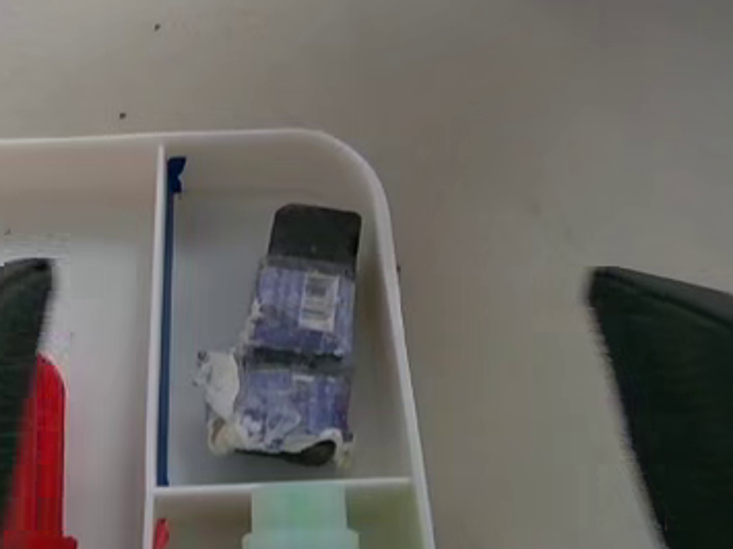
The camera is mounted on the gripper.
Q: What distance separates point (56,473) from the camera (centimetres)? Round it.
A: approx. 12 cm
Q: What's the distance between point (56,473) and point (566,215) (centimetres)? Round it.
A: approx. 10 cm
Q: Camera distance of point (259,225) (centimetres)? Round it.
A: approx. 15 cm
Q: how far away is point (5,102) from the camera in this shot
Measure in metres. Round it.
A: approx. 0.16 m
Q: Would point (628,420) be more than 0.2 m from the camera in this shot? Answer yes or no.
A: no
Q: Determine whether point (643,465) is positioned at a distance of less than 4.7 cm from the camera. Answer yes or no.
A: no
